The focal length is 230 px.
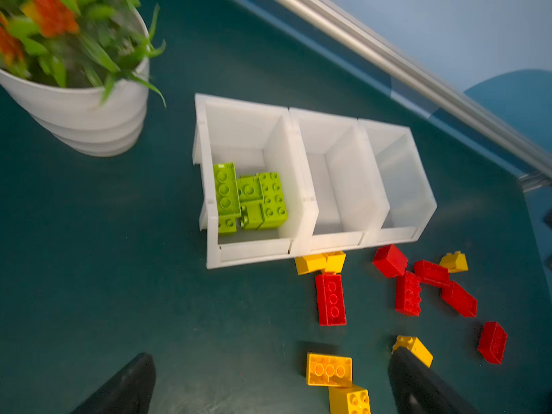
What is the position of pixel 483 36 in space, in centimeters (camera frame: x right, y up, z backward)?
(38.8, 29.7, -47.8)

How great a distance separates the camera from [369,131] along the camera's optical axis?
388 mm

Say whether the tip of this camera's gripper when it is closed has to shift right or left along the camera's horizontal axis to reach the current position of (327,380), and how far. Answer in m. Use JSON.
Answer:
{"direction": "right", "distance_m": 0.068}

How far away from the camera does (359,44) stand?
462 millimetres

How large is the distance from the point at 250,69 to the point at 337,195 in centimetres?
26.0

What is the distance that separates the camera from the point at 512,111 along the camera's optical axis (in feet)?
1.956

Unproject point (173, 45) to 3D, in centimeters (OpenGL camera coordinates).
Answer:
(-16.3, 23.5, -38.0)

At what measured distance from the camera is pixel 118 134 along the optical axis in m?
0.241

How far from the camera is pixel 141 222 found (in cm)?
26.9

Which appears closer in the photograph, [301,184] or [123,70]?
[123,70]

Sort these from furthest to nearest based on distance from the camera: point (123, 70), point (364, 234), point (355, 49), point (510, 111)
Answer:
point (510, 111) > point (355, 49) > point (364, 234) > point (123, 70)

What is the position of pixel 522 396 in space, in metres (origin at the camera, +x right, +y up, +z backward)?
(0.473, -0.336, -0.429)

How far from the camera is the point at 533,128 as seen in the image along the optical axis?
632mm

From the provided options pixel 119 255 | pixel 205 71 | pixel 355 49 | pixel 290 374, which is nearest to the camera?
pixel 119 255

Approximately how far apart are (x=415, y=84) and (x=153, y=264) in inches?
22.68

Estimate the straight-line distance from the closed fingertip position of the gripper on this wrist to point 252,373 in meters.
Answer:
0.212

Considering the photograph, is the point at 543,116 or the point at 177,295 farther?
the point at 543,116

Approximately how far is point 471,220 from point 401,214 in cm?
27.8

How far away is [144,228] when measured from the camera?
268mm

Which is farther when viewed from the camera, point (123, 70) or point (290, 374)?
point (290, 374)

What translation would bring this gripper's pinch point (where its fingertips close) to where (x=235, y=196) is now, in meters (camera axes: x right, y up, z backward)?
(-0.046, 0.068, -0.190)

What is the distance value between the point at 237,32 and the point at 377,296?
49.9 centimetres

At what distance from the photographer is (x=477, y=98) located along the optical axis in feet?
1.889

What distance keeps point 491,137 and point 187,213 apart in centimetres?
71.5

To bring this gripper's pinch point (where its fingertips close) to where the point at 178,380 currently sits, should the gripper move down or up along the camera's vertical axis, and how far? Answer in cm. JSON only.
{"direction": "down", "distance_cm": 11.2}

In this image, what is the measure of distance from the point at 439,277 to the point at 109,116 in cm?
53.2

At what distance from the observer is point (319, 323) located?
314 mm
